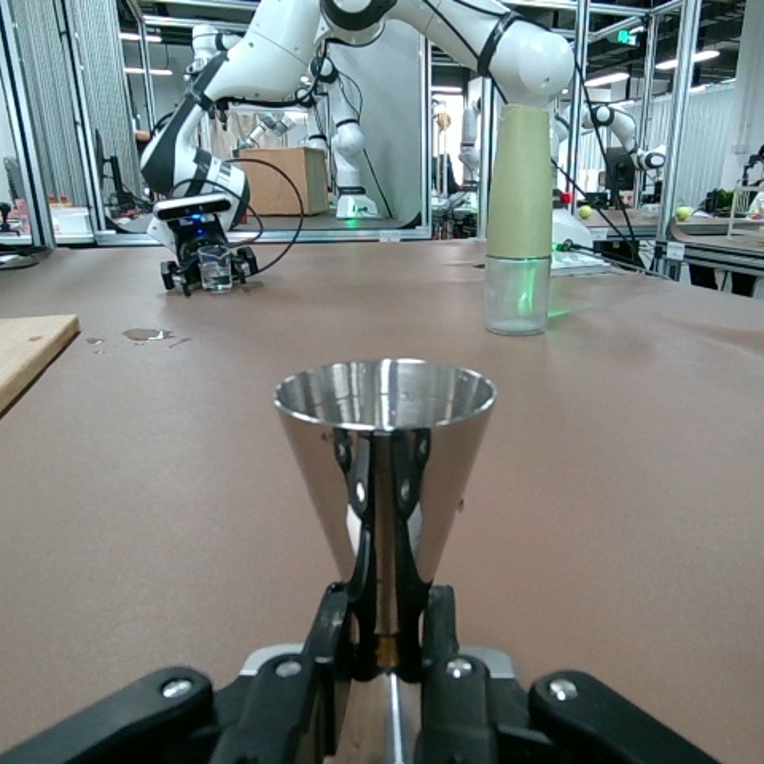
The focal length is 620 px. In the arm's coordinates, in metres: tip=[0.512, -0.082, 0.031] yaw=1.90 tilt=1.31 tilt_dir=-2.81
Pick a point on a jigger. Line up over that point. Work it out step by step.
Jigger: pixel (387, 432)
Where the gripper would land: (394, 741)
Offset right in the image ≈ 0.005 m
Offset up in the image ≈ -0.024 m, after correcting for the viewing angle (in raw pixels, the point is above the landing spot)
Image right, in the arm's axes = (cos(yaw), sin(yaw)) = (cos(1.90), sin(1.90)) = (-0.323, 0.946)
Image up, in the arm's axes = (-sin(yaw), cos(yaw)) = (-0.946, -0.323)
Move = offset right · image right + offset up · image up = 0.005 · (-0.323, 0.946) + (-0.024) · (-0.946, -0.323) = (0.021, 0.012) m
Goal = tip + move = (0.512, -0.082) + (0.021, 0.012) = (0.533, -0.070) m
Distance to move = √(0.021² + 0.012²) = 0.024 m
Lined up before moving (within 0.02 m)? 0.024 ≥ 0.02, so no
